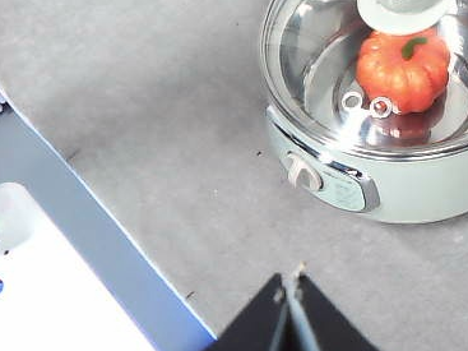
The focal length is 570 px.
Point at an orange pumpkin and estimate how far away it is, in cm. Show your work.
Location: (402, 69)
Endpoints: (356, 73), (446, 69)
Size in pixels = √((446 − 356)² + (73 − 69)²) = 90 px
Actual size ≈ 7.6 cm
Depth = focal length × actual size ÷ size in pixels = 570 × 7.6 ÷ 90 = 48.1 cm
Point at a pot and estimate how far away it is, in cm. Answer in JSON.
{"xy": [325, 153], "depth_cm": 43.7}
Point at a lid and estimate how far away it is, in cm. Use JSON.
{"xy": [464, 3], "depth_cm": 51.6}
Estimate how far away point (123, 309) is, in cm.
53.8
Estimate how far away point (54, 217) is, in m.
0.60
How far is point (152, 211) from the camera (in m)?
0.58
